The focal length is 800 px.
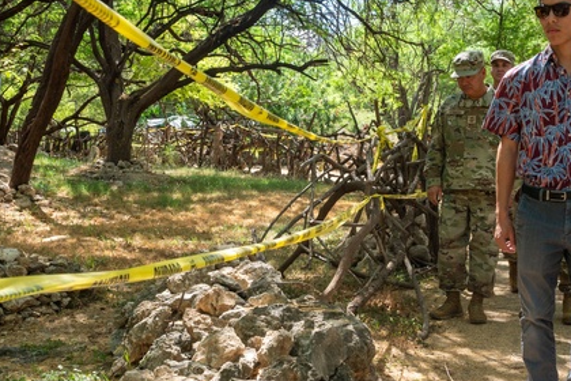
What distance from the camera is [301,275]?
7504 mm

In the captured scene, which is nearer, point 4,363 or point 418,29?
point 4,363

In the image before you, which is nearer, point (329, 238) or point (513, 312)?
point (513, 312)

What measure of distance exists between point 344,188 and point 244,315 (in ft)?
8.76

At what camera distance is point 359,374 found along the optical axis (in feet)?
12.8

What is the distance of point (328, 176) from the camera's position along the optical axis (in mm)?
7644

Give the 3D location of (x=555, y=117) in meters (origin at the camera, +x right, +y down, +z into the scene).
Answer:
(1.18, -0.32, 3.40)

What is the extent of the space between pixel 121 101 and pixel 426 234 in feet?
39.7

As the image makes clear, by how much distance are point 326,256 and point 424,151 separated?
1280 millimetres

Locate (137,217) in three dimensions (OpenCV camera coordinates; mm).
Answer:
(-2047, 378, 11562)

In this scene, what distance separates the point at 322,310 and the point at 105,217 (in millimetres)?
7573

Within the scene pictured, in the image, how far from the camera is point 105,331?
5.83 metres

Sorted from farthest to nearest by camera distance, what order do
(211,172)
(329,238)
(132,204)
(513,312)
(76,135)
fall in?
(76,135), (211,172), (132,204), (329,238), (513,312)

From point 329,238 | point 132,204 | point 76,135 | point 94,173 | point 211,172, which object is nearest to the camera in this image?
point 329,238

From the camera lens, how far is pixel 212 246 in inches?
344

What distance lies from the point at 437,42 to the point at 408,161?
31.6ft

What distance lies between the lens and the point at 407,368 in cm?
487

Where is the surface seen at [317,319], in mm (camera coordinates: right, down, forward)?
(169, 659, 4095)

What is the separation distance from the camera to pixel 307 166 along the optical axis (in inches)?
303

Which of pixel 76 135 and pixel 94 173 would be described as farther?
pixel 76 135

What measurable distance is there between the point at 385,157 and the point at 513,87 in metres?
3.40

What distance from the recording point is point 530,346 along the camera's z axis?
3522mm

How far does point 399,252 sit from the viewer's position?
6.42m
